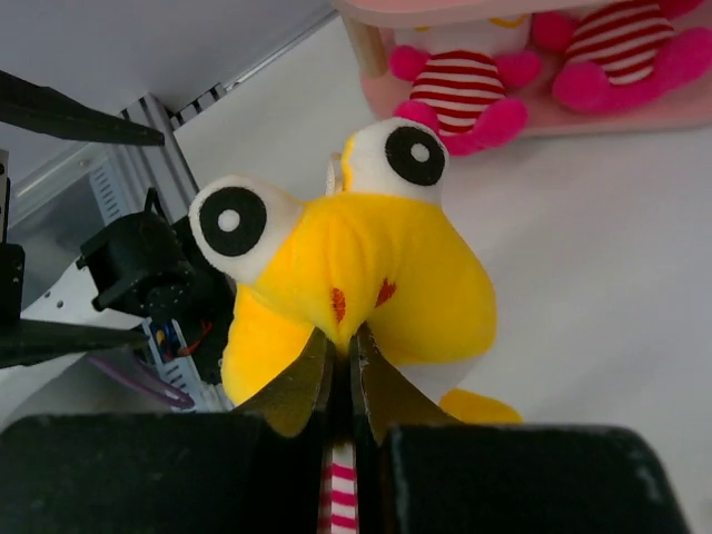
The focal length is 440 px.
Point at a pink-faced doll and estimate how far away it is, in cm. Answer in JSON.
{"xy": [461, 67], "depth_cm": 37.4}
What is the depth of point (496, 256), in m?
0.423
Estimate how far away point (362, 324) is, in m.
0.134
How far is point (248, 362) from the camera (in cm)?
15.5
